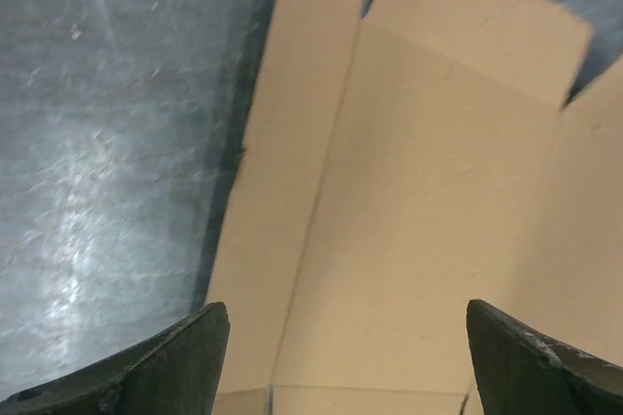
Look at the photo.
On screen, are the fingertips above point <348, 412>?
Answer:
yes
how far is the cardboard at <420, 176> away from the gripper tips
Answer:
18.4 centimeters
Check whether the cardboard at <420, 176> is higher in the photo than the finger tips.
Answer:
yes
